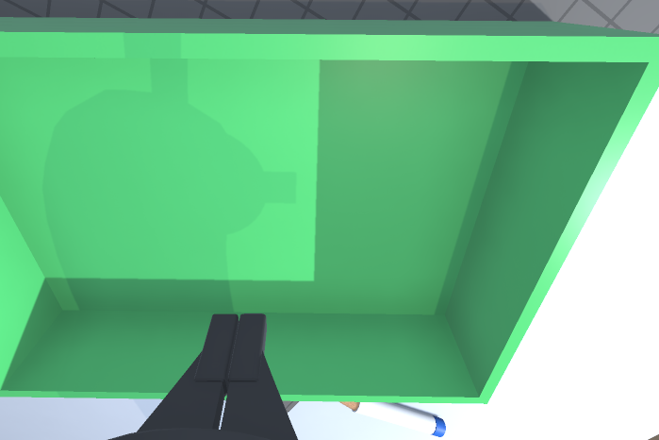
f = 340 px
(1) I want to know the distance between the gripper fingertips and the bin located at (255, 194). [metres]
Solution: about 0.090 metres
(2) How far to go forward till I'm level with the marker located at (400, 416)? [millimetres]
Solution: about 83 millimetres
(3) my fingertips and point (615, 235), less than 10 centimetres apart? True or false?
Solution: false
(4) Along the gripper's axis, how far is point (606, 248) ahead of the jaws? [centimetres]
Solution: about 8.9 centimetres
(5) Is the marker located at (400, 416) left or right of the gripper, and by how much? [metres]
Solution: right 0.110 metres
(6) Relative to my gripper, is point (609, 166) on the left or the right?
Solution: right
